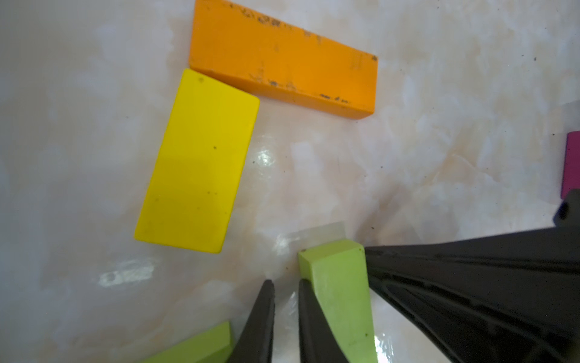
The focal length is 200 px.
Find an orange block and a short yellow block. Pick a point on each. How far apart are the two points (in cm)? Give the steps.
Orange block: pixel (282, 57), depth: about 8.7 cm
Short yellow block: pixel (197, 160), depth: about 7.5 cm
Difference across the image: about 5.2 cm
Depth difference = 8.7 - 7.5 = 1.2 cm
Distance = sqrt(difference across the image^2 + depth difference^2) = sqrt(5.2^2 + 1.2^2) = 5.3 cm
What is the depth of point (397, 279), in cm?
9.0
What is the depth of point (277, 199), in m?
0.099
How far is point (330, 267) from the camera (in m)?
0.090
